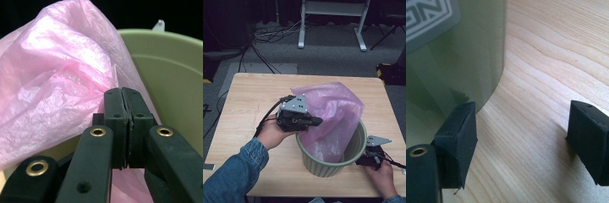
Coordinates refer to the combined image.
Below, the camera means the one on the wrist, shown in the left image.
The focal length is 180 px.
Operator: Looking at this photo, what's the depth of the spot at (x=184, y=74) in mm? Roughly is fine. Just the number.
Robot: 218
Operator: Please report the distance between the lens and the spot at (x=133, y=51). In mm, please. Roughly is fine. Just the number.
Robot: 232
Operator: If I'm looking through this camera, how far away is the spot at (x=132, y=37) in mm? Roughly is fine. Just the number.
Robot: 221
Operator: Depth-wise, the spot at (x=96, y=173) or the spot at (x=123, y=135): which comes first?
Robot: spot at (x=96, y=173)
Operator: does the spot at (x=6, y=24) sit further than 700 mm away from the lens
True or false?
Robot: True
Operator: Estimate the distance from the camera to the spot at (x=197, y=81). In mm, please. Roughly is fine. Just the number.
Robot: 209
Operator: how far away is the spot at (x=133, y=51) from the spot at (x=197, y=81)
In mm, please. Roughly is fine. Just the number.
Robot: 84
